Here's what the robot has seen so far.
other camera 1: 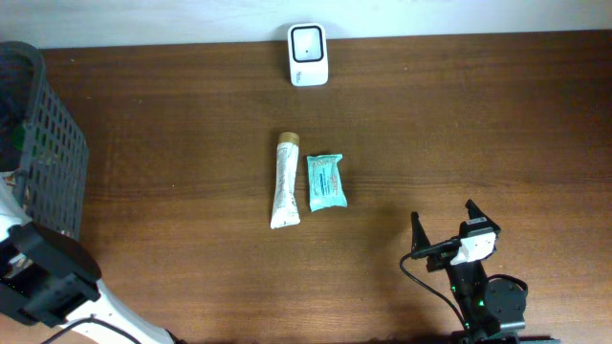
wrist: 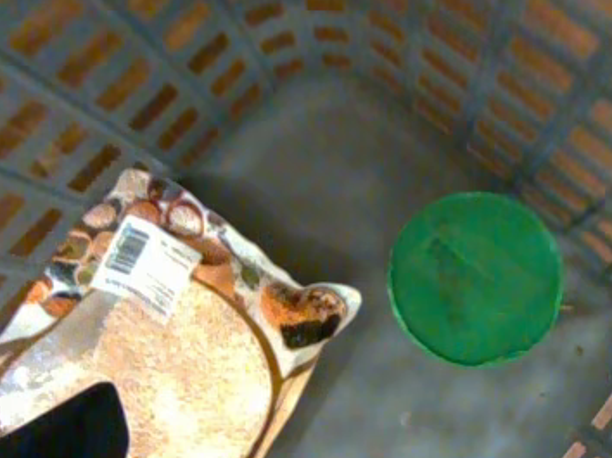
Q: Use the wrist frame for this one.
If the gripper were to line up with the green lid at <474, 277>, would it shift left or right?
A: Right.
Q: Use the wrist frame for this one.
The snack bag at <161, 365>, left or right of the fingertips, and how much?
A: Left: 11.0 centimetres.
